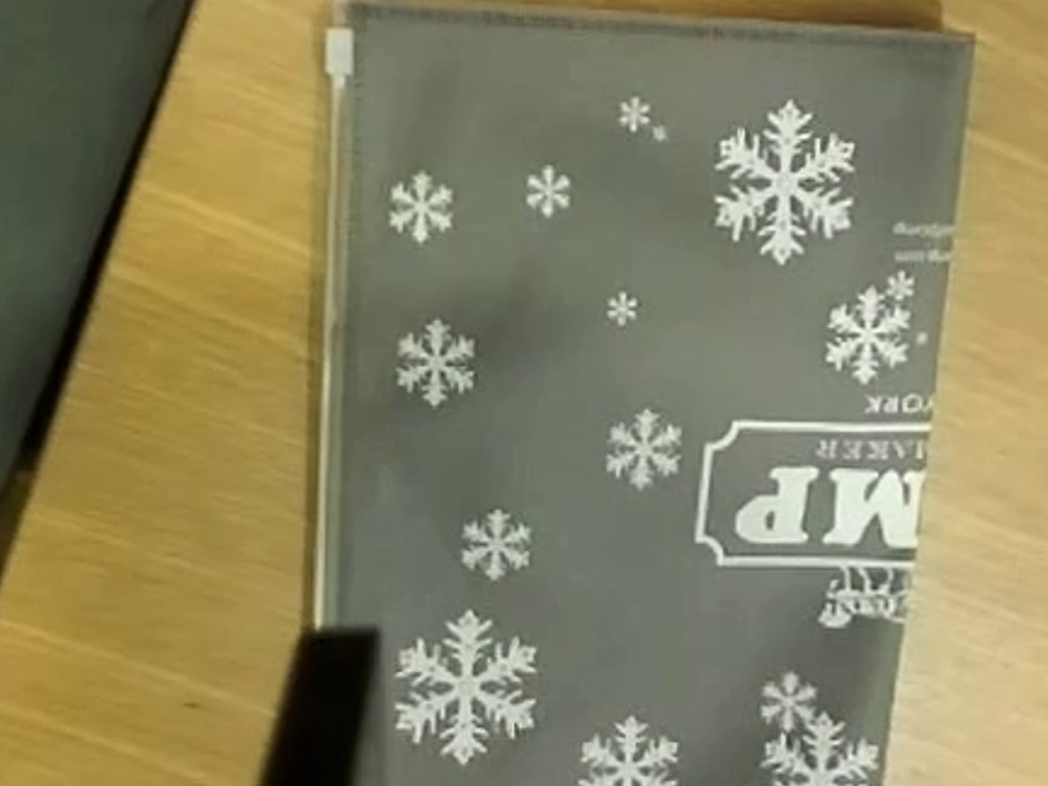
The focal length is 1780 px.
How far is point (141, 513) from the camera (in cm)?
50.4
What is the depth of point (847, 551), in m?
0.53
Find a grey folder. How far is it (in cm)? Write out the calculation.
Position in the image: (644, 190)
Endpoints: (322, 452), (920, 488)
Span in pixels = √((920 - 322)² + (488 - 452)²) = 599 px
Physical span ≈ 17.5 cm
Depth = focal length × physical span / span in pixels = 1780 × 17.5 / 599 = 52.0 cm
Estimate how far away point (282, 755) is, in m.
0.13
